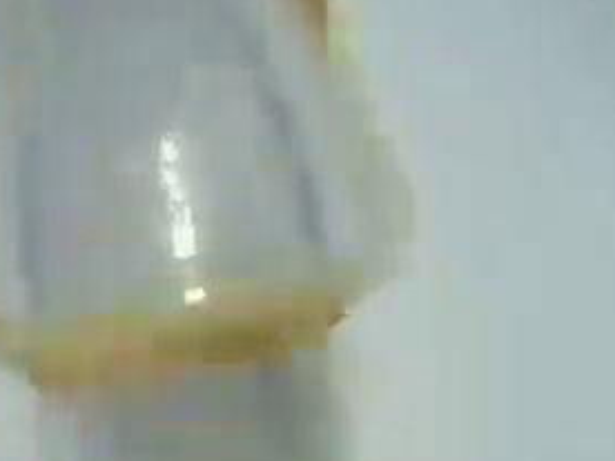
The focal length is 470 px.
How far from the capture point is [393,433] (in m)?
0.149

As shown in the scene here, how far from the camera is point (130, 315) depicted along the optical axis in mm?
147

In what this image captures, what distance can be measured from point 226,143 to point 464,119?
112 mm

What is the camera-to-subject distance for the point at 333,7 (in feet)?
0.743

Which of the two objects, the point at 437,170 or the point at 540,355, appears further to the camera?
the point at 437,170

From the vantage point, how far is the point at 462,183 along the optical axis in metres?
0.195

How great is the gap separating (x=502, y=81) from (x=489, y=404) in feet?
0.523

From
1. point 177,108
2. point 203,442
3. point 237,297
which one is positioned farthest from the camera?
point 177,108

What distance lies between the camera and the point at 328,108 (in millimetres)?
197

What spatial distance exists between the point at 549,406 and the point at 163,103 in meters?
0.198

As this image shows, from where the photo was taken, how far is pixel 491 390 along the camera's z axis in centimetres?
16.2

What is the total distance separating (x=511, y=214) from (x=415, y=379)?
0.086m

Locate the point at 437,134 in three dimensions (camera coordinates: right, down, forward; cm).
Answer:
(6.0, -4.2, 20.3)

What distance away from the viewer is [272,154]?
182 mm

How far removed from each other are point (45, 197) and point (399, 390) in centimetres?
14.8

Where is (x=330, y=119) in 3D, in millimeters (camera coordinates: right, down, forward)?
(11, -46, 195)

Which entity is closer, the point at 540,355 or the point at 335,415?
the point at 335,415

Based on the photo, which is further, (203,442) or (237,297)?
(237,297)

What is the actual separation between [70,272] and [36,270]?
1.3 cm

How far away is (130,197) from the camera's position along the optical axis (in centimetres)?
16.3

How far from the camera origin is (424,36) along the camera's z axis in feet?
0.753

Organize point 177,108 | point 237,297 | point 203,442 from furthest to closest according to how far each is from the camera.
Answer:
point 177,108
point 237,297
point 203,442

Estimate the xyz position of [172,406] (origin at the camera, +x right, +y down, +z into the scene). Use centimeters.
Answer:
(-4.2, 5.7, 13.9)
